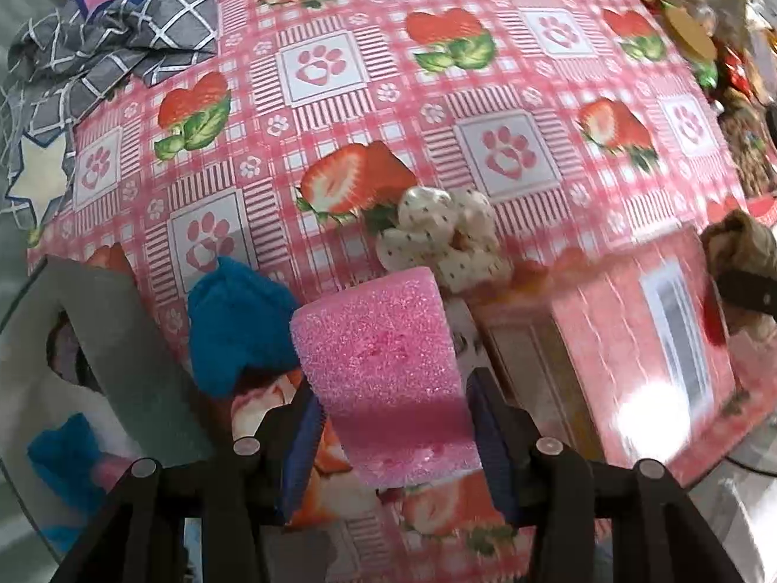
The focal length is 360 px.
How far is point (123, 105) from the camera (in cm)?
25.9
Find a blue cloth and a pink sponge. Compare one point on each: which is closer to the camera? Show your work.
Blue cloth: at (240, 313), depth: about 19.6 cm
Pink sponge: at (374, 348), depth: about 9.8 cm
Compare the depths: 9.8 < 19.6
Closer: pink sponge
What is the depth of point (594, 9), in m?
0.281
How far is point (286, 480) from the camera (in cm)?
7.0
